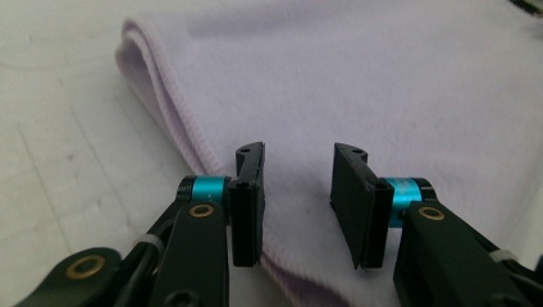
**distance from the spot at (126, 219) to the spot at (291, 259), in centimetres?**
6.4 centimetres

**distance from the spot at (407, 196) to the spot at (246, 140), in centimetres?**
7.0 centimetres

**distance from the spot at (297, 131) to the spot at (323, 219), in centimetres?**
5.3 centimetres

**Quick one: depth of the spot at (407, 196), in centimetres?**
7.8 centimetres

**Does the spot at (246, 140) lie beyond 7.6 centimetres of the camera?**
yes

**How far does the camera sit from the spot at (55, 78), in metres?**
0.136 metres

